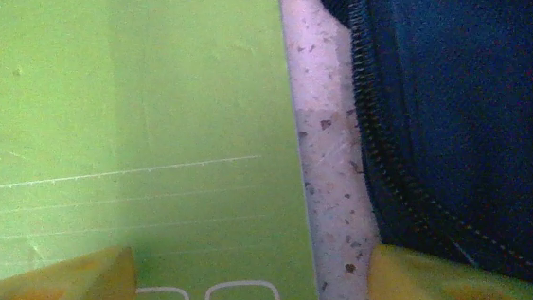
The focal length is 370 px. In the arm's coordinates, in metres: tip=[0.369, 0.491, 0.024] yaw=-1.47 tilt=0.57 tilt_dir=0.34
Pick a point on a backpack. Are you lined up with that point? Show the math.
Backpack: pixel (453, 38)
Going straight down, the gripper lands at: (254, 258)
Gap right in the image ≈ 0.051 m
Gap up in the image ≈ 0.055 m
Image right, in the arm's axes = (cos(yaw), sin(yaw)) = (cos(-1.47), sin(-1.47)) = (0.101, -0.995)
Image up, in the arm's axes = (-sin(yaw), cos(yaw)) = (0.995, 0.101)
Move = gap right * image right + gap up * image up = 0.051 * (0.101, -0.995) + 0.055 * (0.995, 0.101) = (0.060, -0.045) m
Goal = tip + move = (0.369, 0.491) + (0.060, -0.045) = (0.429, 0.446) m
Length of the move = sqrt(0.060^2 + (-0.045)^2) = 0.075 m
Lined up (within 0.02 m)? 0.075 >= 0.02, so no
